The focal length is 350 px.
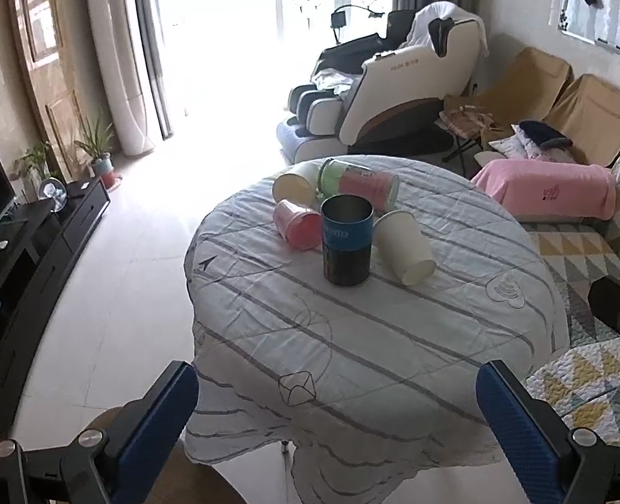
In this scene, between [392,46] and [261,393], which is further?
[392,46]

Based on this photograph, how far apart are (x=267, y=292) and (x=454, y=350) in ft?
0.83

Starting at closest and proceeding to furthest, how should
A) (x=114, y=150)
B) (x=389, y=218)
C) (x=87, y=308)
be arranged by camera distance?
(x=389, y=218), (x=87, y=308), (x=114, y=150)

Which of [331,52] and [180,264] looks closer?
[180,264]

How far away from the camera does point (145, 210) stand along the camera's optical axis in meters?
1.94

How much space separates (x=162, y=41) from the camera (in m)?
2.31

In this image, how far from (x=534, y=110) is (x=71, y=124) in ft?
9.63

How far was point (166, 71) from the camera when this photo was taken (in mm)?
2499

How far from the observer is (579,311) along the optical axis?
0.79 meters

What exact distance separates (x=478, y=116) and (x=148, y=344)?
2.12 metres

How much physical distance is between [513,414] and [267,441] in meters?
0.53

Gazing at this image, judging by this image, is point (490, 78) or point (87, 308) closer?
point (87, 308)

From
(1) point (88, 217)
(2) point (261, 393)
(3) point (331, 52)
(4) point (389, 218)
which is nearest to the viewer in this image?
(2) point (261, 393)

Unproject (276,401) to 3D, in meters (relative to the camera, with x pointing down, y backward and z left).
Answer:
(0.172, -0.378, 0.040)

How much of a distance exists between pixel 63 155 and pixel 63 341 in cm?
128.3

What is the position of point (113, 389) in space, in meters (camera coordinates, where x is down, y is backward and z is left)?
(0.507, -1.097, 0.750)

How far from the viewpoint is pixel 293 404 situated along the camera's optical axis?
1.204 feet

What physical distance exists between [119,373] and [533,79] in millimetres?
2603

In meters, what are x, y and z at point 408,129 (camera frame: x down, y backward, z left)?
(-0.776, -2.060, -0.609)

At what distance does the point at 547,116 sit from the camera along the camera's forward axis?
1.47 meters

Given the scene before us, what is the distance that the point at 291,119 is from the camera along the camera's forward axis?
226.1 cm

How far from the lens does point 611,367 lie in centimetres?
63.3

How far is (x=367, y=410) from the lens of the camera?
0.35 metres
